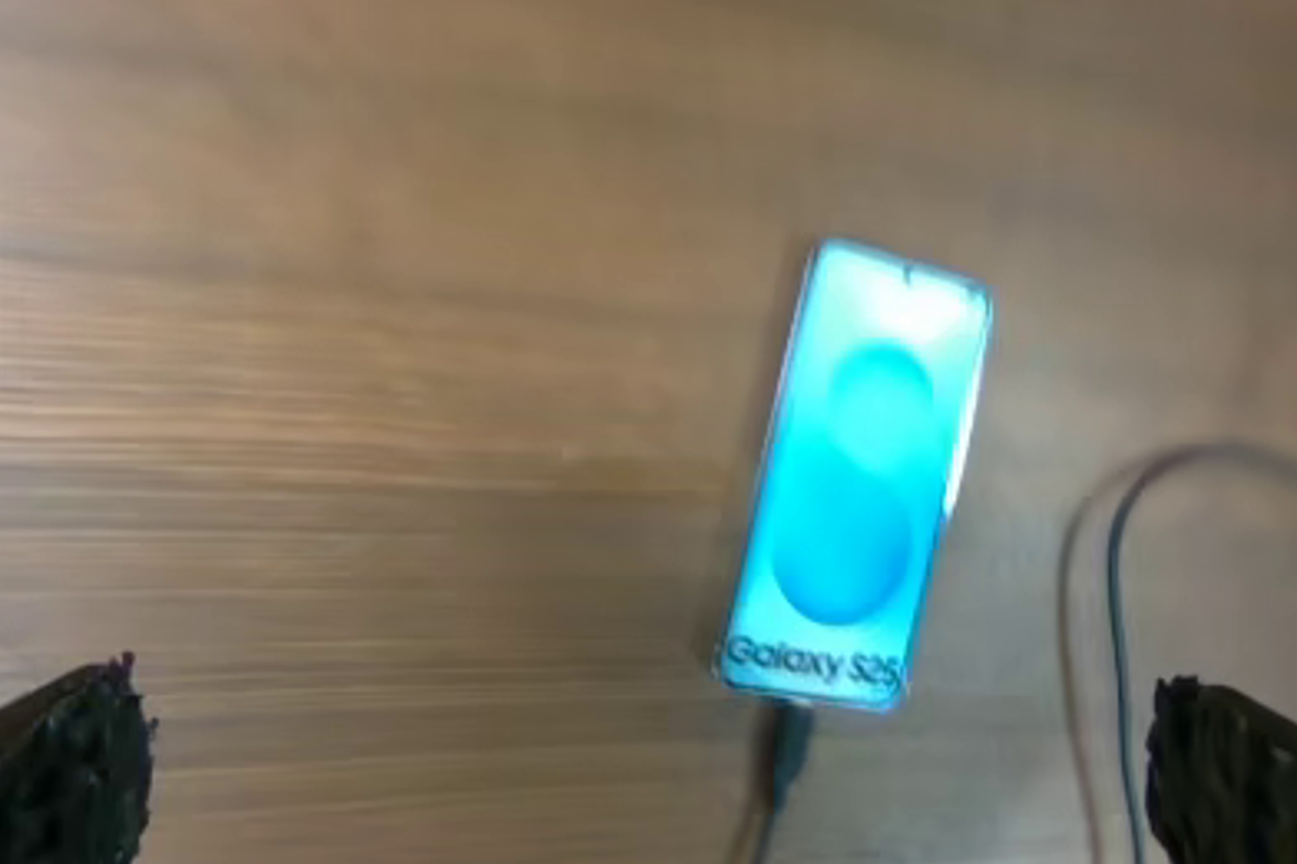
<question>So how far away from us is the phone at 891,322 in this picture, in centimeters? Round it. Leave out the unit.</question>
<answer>35</answer>
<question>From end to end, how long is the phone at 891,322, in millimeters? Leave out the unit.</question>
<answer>147</answer>
